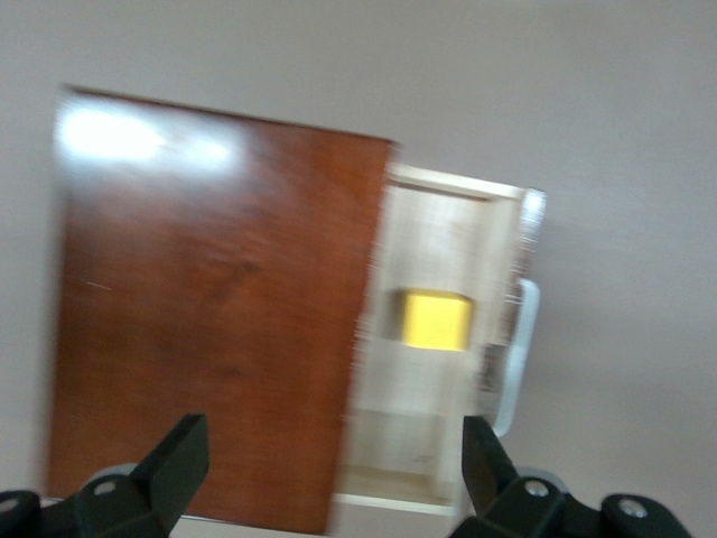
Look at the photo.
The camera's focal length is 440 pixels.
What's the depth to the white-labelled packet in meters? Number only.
Not visible.

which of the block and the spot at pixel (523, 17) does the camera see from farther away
spot at pixel (523, 17)

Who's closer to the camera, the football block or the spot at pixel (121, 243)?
No football block in view.

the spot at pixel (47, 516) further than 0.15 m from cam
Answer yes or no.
No.

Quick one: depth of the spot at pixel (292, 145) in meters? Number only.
0.334

